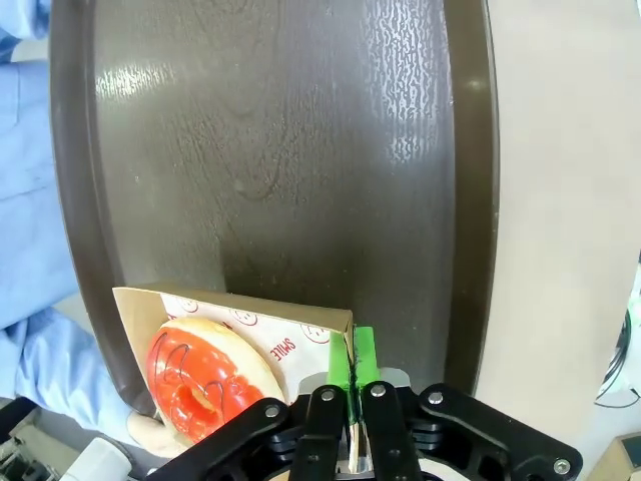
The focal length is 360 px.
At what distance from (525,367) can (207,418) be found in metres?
0.460

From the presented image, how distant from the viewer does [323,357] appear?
158 mm

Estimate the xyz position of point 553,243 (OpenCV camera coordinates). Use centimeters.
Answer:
(28.9, -0.3, 38.7)

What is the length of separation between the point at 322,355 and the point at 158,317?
0.097 m

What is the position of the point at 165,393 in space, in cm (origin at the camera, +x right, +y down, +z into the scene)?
(-8.3, 8.0, 17.3)

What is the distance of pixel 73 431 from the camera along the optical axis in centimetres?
238.2

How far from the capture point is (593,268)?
15.13 inches

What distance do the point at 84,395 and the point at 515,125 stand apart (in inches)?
22.55

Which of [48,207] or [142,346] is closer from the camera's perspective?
[142,346]

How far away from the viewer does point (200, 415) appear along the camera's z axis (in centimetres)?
16.5

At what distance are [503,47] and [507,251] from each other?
0.791 feet

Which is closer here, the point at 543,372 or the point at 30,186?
the point at 30,186

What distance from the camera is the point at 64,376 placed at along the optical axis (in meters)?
0.344

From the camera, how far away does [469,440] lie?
0.084 m

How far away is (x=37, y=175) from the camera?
1.273 ft

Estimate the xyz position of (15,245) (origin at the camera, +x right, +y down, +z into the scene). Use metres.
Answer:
(-0.413, -0.001, 0.369)

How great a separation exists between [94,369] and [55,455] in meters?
4.194

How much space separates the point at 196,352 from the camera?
0.536 feet

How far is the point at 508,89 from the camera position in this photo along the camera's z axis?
1.130 feet

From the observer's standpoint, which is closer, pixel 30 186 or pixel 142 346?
pixel 142 346

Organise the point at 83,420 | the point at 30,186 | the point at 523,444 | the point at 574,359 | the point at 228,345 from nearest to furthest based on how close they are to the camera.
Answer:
1. the point at 523,444
2. the point at 228,345
3. the point at 83,420
4. the point at 30,186
5. the point at 574,359

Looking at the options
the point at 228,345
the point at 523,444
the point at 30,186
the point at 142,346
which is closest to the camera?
the point at 523,444

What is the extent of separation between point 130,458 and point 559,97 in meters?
3.226
